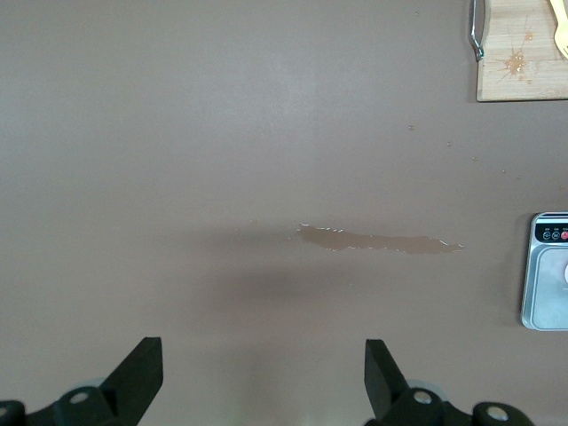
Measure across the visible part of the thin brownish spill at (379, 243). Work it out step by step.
True size: about 26.8 cm
Edges: (299, 235), (456, 251)
Apparent size = sqrt((456 - 299)^2 + (251 - 235)^2) = 158 px
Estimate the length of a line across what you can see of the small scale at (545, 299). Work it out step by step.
True size: about 19.7 cm
Edges: (544, 213), (544, 330)
Apparent size = 330 - 213 = 117 px
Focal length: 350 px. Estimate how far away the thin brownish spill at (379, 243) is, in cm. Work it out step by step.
Depth = focal length * true size / apparent size = 350 * 26.8 / 158 = 59.4 cm
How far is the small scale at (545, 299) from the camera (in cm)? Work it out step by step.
Depth = focal length * true size / apparent size = 350 * 19.7 / 117 = 58.9 cm
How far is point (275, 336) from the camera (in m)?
0.613
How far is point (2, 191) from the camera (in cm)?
57.0
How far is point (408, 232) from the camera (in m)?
0.575
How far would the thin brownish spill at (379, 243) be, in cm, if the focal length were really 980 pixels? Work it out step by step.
Depth = focal length * true size / apparent size = 980 * 26.8 / 158 = 166.2 cm
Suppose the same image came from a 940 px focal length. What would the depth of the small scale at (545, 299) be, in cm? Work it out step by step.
Depth = focal length * true size / apparent size = 940 * 19.7 / 117 = 158.3 cm
